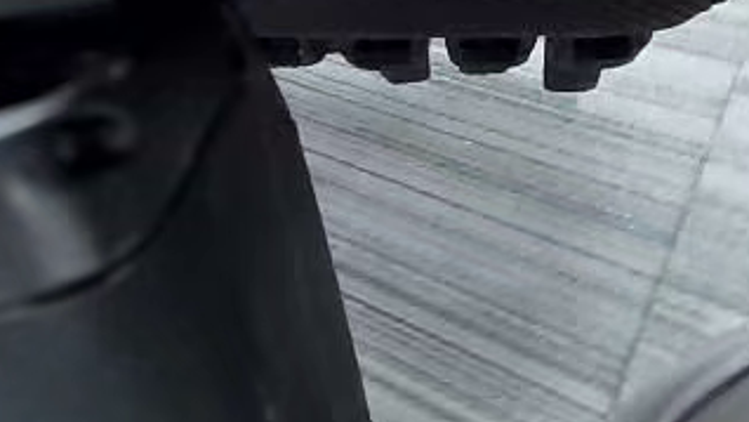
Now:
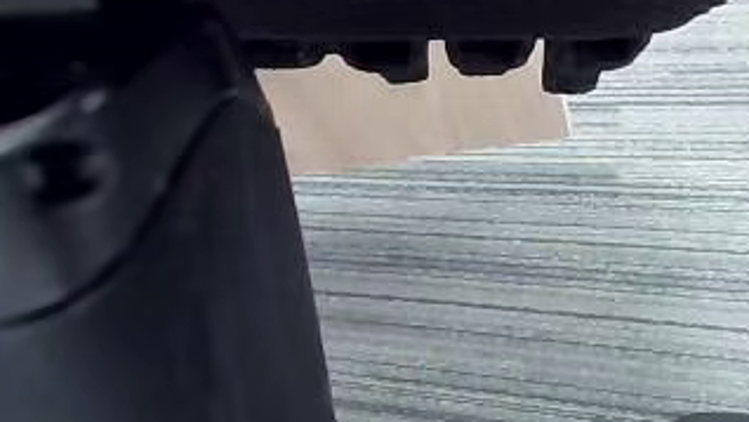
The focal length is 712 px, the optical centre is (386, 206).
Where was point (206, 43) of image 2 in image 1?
on the gripper
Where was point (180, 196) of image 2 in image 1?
on the gripper
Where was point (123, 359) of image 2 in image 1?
on the gripper
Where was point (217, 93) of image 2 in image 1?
on the gripper
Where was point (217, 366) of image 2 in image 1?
on the gripper
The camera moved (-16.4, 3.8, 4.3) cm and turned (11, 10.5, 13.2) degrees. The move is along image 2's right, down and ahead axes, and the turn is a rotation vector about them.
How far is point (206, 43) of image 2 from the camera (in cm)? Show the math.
Same point in image 1: it moves with the camera, so can't triangulate
Depth ≈ 5.7 cm
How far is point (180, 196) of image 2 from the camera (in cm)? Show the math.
Same point in image 1: it moves with the camera, so can't triangulate
Depth ≈ 5.0 cm
